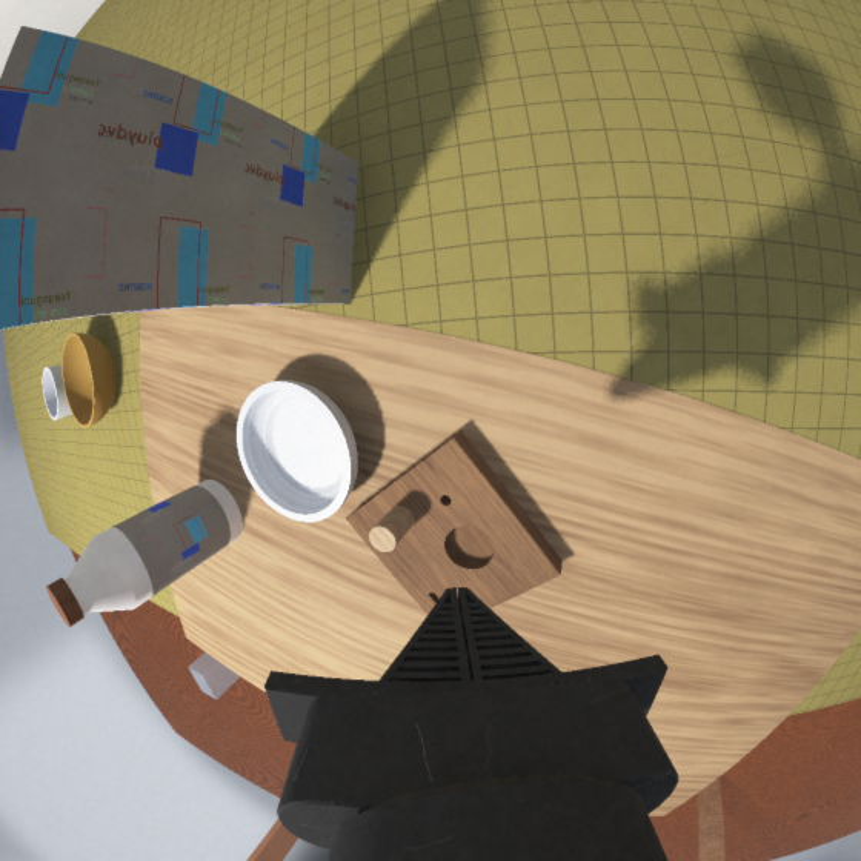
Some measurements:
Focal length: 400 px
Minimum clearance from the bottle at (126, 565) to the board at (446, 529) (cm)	12 cm
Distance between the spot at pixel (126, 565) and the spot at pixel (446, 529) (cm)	21 cm
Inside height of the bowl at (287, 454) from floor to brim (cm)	2 cm
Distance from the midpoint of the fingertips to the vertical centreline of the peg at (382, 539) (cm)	6 cm
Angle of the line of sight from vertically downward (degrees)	25 deg
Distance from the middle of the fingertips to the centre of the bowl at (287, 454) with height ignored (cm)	13 cm
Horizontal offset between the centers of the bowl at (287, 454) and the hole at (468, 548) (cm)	12 cm
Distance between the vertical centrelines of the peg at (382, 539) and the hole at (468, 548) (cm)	4 cm
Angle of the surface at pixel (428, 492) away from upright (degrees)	90 deg
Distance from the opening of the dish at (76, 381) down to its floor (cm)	3 cm
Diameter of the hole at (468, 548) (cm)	3 cm
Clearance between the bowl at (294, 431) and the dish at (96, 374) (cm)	20 cm
